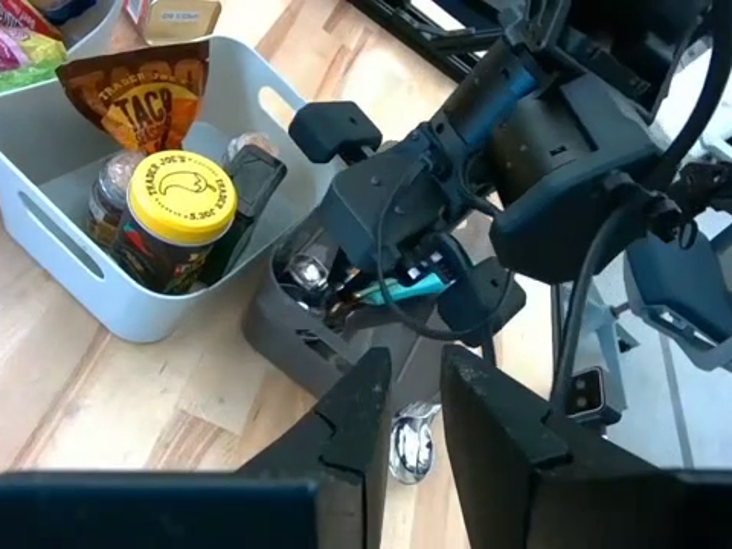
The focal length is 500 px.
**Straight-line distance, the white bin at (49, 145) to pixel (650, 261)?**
~1.677 m

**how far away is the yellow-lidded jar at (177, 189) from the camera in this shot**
~0.231 m

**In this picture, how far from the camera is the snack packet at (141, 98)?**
~0.262 m

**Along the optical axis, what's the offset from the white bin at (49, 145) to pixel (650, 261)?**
~1.273 m

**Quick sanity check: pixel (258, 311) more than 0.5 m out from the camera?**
no

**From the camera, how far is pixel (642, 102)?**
~0.214 m

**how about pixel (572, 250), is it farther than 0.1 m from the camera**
yes

